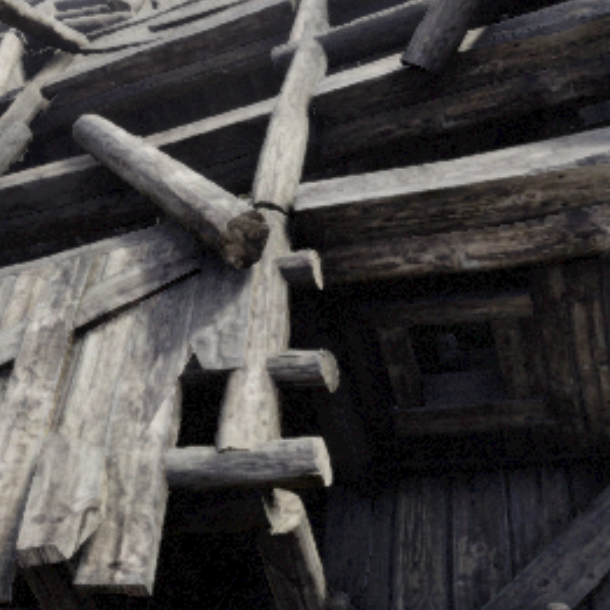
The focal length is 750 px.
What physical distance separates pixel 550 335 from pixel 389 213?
5.88 ft

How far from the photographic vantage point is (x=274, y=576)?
564 centimetres

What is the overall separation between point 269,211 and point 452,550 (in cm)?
350

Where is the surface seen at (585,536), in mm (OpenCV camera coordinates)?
(2311, 2020, 6818)

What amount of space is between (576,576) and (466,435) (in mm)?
1610

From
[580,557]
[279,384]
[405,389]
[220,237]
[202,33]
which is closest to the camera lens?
[279,384]

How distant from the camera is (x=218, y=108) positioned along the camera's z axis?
15606mm

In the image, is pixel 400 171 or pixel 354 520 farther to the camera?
pixel 354 520

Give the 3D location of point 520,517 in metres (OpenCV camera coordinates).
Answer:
(1.90, 2.00, 7.24)

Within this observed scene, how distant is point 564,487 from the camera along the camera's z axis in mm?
7424

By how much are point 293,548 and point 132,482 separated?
1377 millimetres

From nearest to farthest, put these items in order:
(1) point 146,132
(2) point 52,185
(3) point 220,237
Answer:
(3) point 220,237 < (2) point 52,185 < (1) point 146,132

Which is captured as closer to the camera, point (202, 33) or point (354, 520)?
point (354, 520)

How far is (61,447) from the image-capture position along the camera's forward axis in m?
5.17

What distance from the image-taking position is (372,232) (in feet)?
21.5

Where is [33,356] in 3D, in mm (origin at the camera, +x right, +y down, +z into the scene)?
(-2241, 421, 5892)

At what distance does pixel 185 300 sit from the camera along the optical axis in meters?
6.05

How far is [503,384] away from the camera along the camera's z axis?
7.48 meters

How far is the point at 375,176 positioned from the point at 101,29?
10.3 meters

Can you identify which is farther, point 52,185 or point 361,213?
point 52,185

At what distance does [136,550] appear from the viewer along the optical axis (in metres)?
4.49

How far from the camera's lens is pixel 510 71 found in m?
8.28

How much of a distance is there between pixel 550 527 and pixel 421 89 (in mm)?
4459
